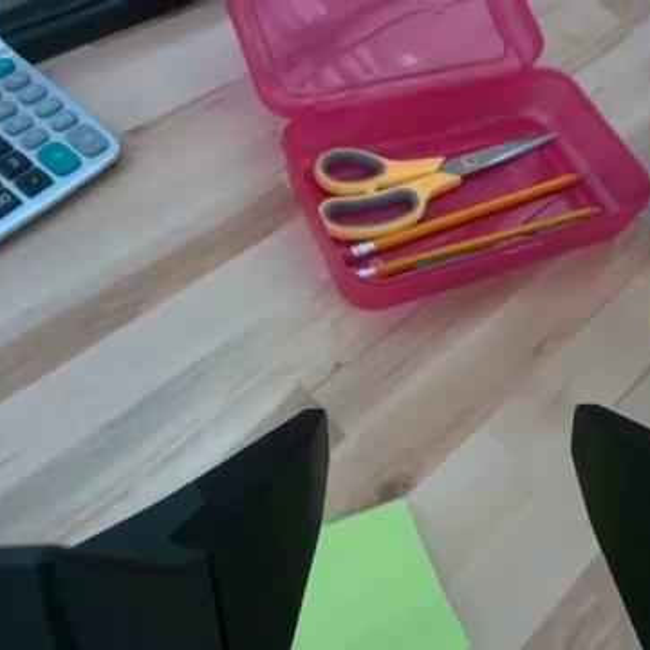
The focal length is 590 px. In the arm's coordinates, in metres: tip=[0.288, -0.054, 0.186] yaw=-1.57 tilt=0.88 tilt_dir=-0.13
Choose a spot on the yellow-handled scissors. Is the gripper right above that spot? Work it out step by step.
Yellow-handled scissors: pixel (407, 183)
Going straight down, the gripper lands at: (354, 571)
Gap right in the image ~ 0.026 m
Gap up in the image ~ 0.246 m
Image right, in the arm's axes = (cos(yaw), sin(yaw)) = (cos(-1.57), sin(-1.57)) = (0.001, -1.000)
Image up, in the arm's axes = (-sin(yaw), cos(yaw)) = (1.000, 0.001)
Move = gap right * image right + gap up * image up = 0.026 * (0.001, -1.000) + 0.246 * (1.000, 0.001) = (0.246, -0.026) m
Goal = tip + move = (0.288, -0.054) + (0.246, -0.026) = (0.534, -0.080) m
Distance to move = sqrt(0.246**2 + (-0.026)**2) = 0.247 m
Lined up (within 0.02 m)? 0.247 >= 0.02, so no
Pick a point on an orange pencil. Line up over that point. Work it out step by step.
Orange pencil: pixel (401, 264)
Going straight down, the gripper lands at: (354, 571)
Gap right in the image ~ 0.023 m
Gap up in the image ~ 0.180 m
Image right, in the arm's axes = (cos(yaw), sin(yaw)) = (cos(-1.57), sin(-1.57)) = (0.001, -1.000)
Image up, in the arm's axes = (-sin(yaw), cos(yaw)) = (1.000, 0.001)
Move = gap right * image right + gap up * image up = 0.023 * (0.001, -1.000) + 0.180 * (1.000, 0.001) = (0.180, -0.023) m
Goal = tip + move = (0.288, -0.054) + (0.180, -0.023) = (0.468, -0.077) m
Distance to move = sqrt(0.180**2 + (-0.023)**2) = 0.181 m
Lined up before the move (within 0.02 m)? 0.181 >= 0.02, so no
